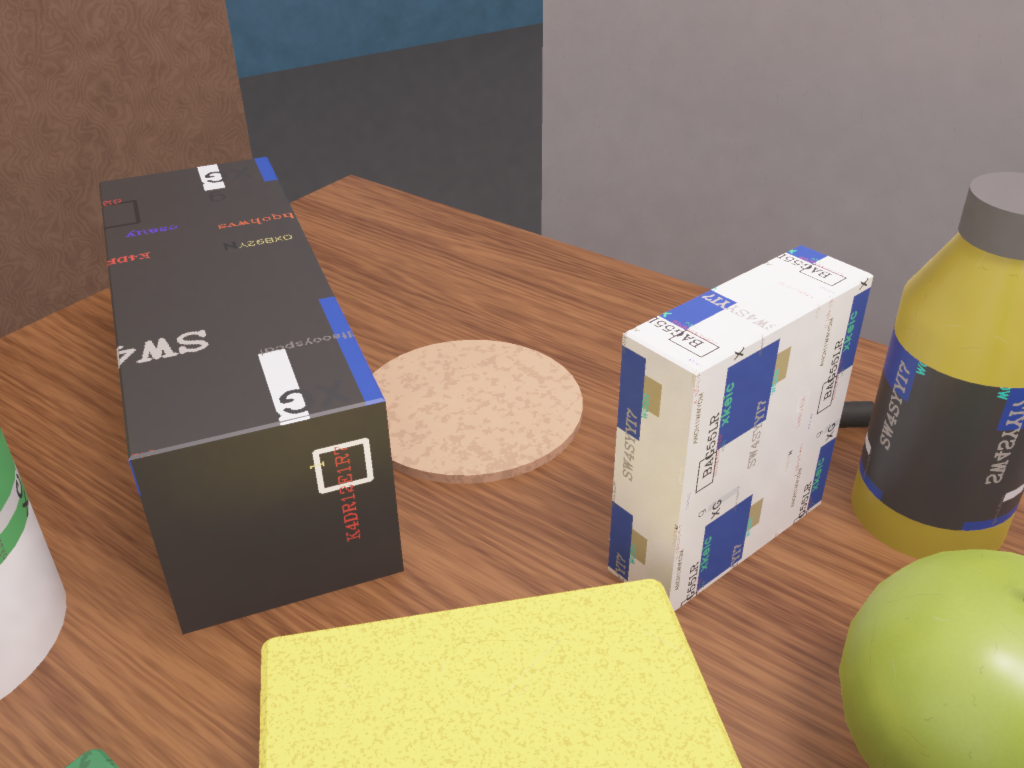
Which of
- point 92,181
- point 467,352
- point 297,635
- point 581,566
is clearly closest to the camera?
point 297,635

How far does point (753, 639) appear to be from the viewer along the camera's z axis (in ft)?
0.955

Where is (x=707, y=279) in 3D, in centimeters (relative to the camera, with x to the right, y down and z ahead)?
(14.6, -7.8, 72.6)

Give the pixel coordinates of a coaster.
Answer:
(477, 410)

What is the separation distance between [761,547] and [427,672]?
12.9cm

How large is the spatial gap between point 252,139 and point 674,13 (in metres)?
1.821

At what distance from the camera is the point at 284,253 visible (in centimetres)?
34.8

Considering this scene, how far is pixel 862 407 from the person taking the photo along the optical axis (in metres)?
0.369

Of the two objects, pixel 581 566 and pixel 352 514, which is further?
pixel 581 566

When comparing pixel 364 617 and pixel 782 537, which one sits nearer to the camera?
pixel 364 617

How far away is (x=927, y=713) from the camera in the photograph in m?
0.214

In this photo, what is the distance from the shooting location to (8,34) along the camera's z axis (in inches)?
19.54

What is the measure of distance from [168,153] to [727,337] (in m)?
0.451

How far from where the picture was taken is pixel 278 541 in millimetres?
288

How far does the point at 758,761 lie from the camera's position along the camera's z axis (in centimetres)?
25.8

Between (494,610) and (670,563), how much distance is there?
0.056m

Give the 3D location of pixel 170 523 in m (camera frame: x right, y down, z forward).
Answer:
(-0.095, 0.039, 0.270)

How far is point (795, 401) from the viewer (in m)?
0.290
